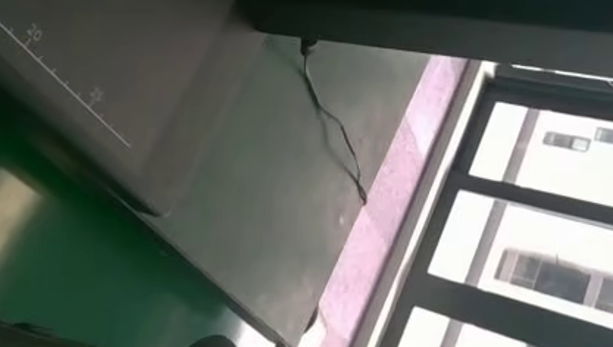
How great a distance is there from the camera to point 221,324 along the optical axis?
0.622 meters

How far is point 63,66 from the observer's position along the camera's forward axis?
12.53 inches

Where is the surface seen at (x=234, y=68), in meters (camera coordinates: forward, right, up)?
(0.434, -0.049, 0.070)

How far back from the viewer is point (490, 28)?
0.344 metres

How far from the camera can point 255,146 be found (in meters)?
0.538

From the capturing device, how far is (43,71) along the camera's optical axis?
0.309 metres

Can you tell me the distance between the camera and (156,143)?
38.5cm

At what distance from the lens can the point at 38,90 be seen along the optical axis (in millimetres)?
310

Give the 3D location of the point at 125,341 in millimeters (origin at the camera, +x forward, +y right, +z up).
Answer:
(515, -150, -140)

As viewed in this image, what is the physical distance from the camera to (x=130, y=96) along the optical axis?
1.179ft

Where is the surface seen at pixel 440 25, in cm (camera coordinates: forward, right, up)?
(35.9, 7.4, 8.1)

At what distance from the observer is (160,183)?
0.395m
